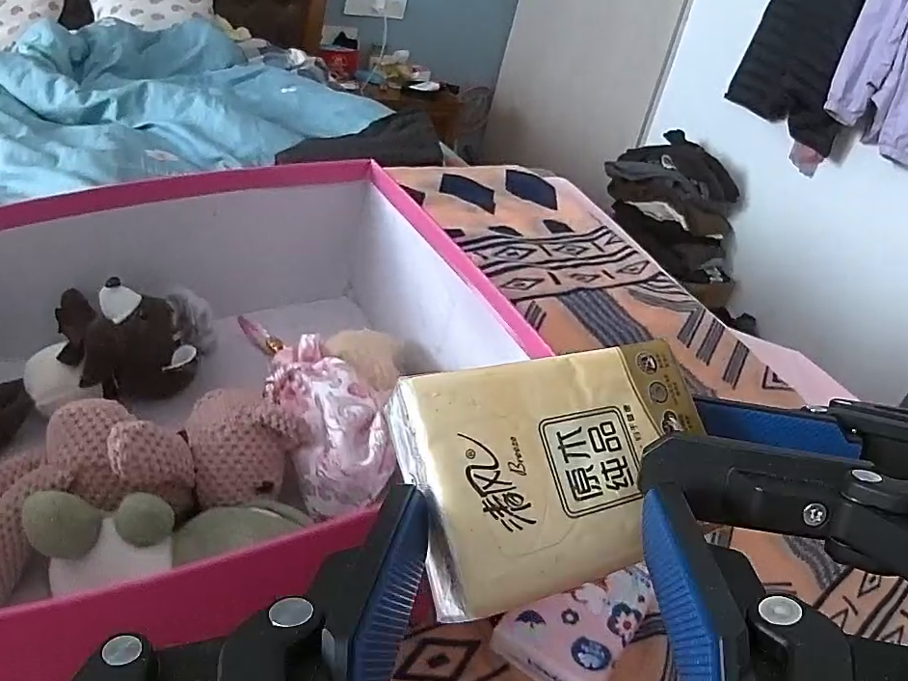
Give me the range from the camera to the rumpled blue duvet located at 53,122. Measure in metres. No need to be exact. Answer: 0.79 m
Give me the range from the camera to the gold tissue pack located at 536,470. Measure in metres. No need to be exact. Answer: 0.12 m
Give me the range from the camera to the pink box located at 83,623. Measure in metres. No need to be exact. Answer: 0.11 m
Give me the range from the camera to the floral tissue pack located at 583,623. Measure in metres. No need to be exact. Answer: 0.24 m
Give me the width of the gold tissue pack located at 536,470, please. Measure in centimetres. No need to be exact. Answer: 5 cm
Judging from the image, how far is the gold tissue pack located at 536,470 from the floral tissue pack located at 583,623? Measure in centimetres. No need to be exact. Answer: 15 cm
